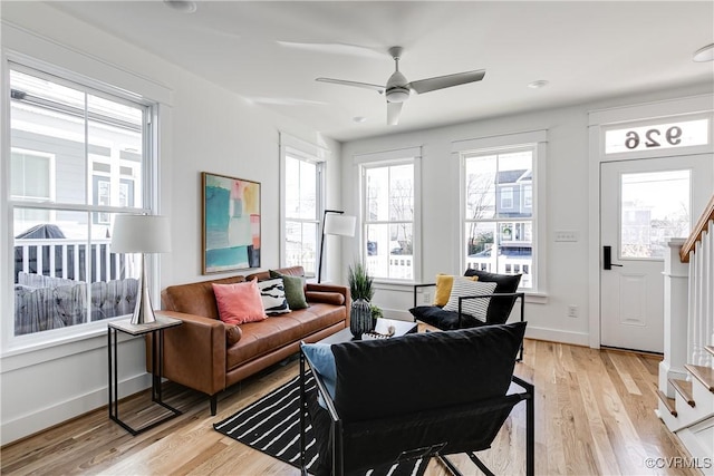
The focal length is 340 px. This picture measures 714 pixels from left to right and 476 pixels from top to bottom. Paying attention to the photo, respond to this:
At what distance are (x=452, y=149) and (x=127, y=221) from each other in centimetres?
368

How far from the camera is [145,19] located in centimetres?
226

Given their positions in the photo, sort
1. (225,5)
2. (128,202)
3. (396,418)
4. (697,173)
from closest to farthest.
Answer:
(396,418), (225,5), (128,202), (697,173)

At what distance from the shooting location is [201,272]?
10.3ft

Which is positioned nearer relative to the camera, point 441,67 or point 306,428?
point 306,428

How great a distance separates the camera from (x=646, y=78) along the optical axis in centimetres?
316

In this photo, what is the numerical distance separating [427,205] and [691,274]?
280 centimetres

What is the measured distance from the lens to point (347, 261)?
5.27m

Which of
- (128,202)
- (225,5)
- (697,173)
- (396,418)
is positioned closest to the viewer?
(396,418)

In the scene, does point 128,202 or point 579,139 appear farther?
point 579,139

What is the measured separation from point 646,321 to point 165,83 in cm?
507

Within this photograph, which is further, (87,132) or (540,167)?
(540,167)

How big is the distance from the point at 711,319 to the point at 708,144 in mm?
2200

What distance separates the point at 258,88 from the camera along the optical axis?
3355 millimetres

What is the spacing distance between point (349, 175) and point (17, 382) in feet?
13.6

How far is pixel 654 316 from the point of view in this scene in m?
3.47

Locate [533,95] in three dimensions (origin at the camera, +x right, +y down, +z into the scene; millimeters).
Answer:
(1828, -1476, 3541)

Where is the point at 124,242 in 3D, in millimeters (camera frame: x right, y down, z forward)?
(-1492, 29, 2197)

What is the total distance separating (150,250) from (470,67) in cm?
286

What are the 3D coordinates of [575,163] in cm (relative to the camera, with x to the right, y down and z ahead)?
(242, -83, 381)

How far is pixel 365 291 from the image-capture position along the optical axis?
15.4 feet

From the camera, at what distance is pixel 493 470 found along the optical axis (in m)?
1.80

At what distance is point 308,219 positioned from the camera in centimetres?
472
